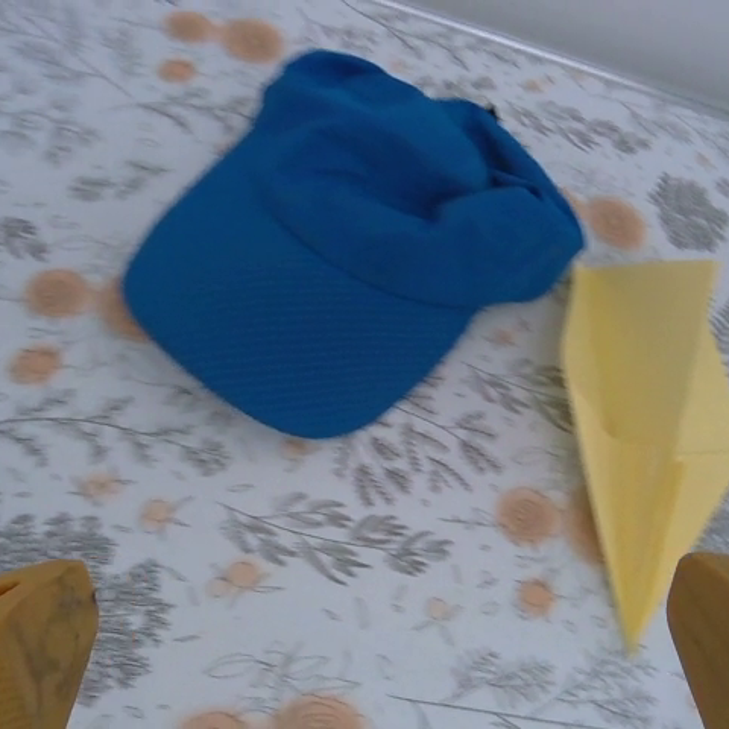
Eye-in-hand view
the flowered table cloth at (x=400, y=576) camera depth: 27.8 cm
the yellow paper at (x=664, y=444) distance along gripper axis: 17.7 cm
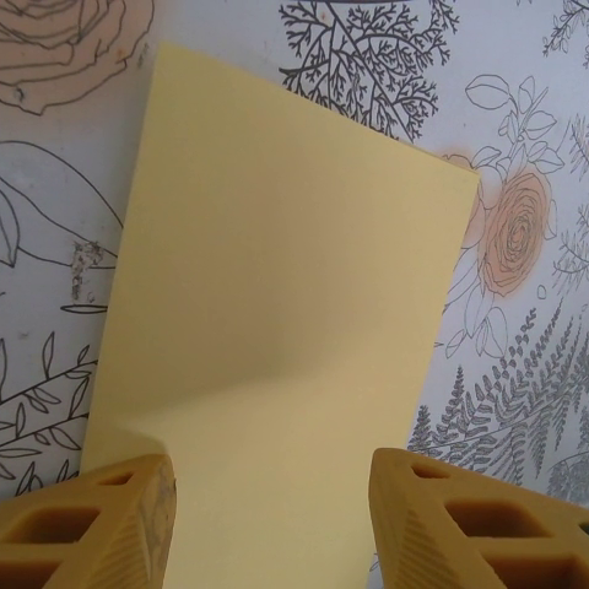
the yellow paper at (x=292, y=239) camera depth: 9.6 cm
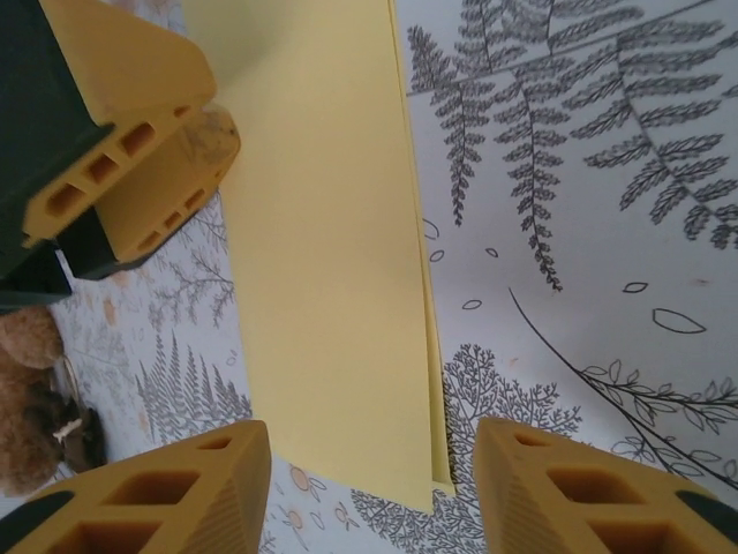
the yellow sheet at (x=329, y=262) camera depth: 14.8 cm
